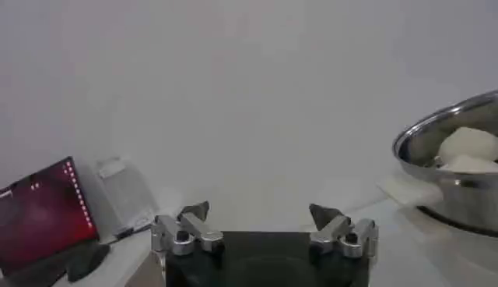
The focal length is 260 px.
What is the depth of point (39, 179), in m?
0.742
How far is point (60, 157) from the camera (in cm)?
75.5
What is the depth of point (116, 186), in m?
0.689
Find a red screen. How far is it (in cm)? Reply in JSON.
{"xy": [39, 222], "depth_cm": 73.9}
